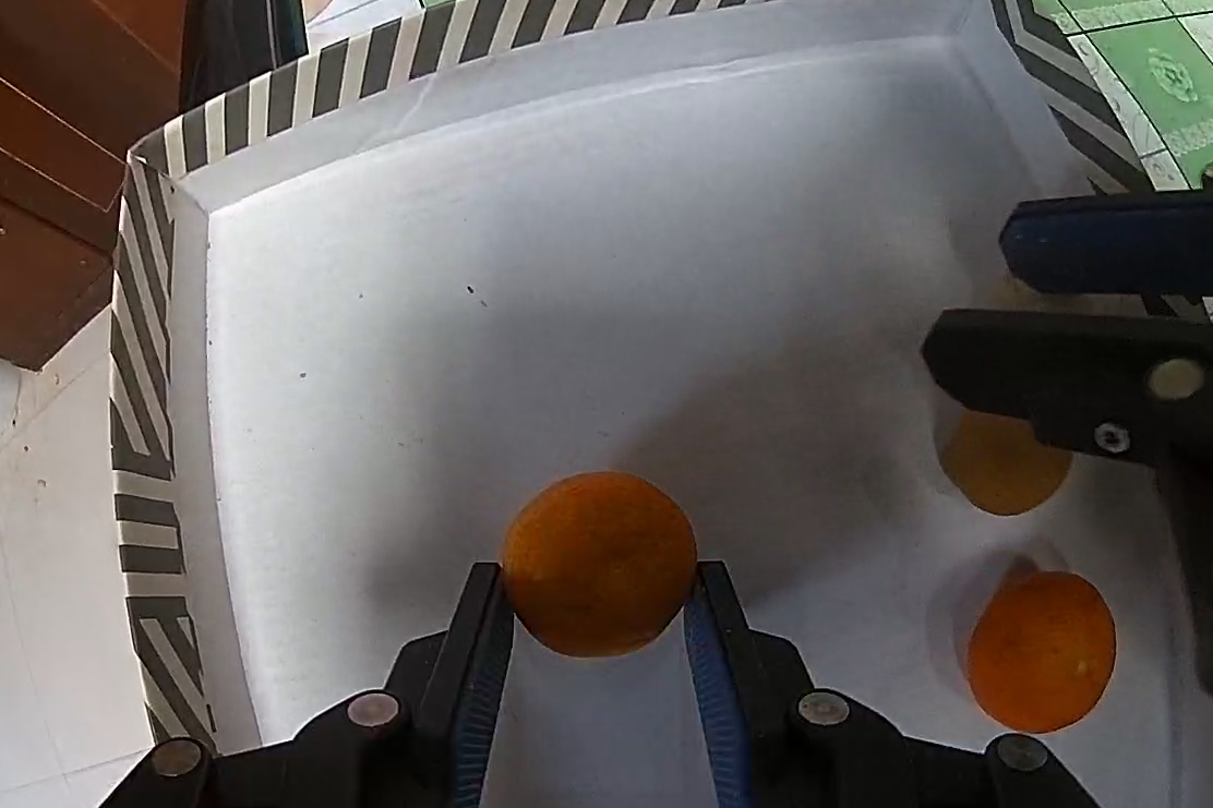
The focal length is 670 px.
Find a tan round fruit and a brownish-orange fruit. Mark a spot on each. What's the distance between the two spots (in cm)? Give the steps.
Tan round fruit: pixel (995, 457), depth ≈ 10.9 cm
Brownish-orange fruit: pixel (601, 556), depth ≈ 10.4 cm
Offset across the image ≈ 7.5 cm
Depth offset = 10.9 − 10.4 = 0.5 cm
Total distance = √(offset across the image² + depth offset²) = √(7.5² + 0.5²) = 7.5 cm
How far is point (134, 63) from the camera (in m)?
0.844
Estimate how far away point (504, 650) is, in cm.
10.6
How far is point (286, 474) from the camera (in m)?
0.141
